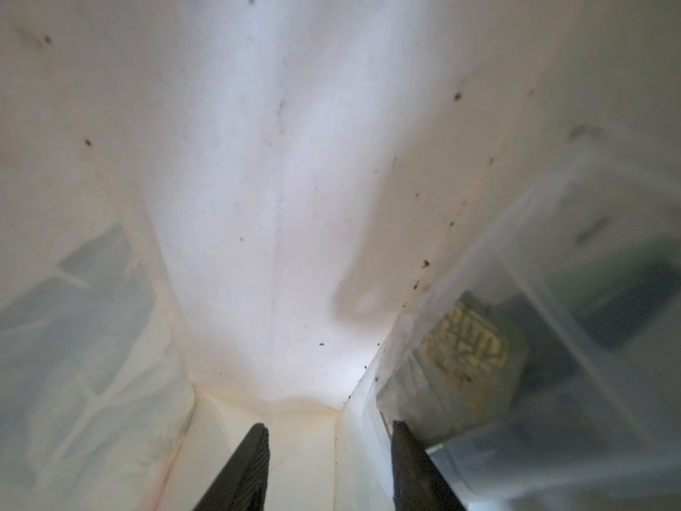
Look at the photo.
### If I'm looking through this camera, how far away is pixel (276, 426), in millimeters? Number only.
181

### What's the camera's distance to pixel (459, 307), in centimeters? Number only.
7

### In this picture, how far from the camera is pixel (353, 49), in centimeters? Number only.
6

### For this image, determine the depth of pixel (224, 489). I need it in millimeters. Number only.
62

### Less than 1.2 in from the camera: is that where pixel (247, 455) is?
No

